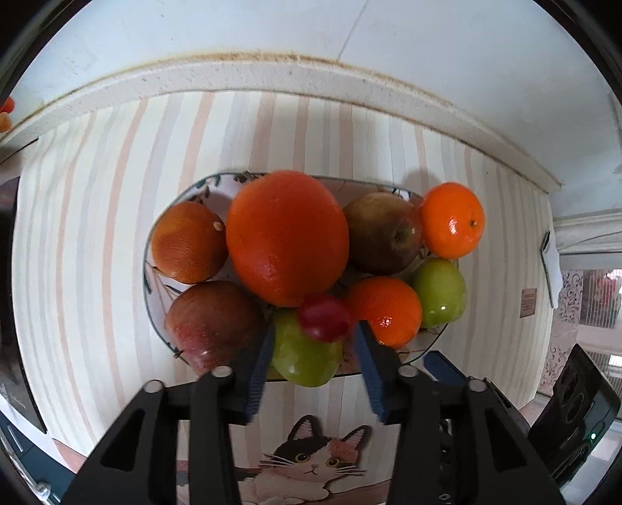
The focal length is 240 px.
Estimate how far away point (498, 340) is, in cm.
26.0
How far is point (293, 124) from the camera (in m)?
0.201
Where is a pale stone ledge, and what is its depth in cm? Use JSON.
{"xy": [272, 74], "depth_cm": 17.2}
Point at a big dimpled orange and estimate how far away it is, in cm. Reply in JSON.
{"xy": [288, 237], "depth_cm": 12.0}
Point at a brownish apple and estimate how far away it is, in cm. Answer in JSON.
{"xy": [383, 233], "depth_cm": 14.9}
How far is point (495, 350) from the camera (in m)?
0.258
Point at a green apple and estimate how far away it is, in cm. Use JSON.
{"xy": [307, 357], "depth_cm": 14.0}
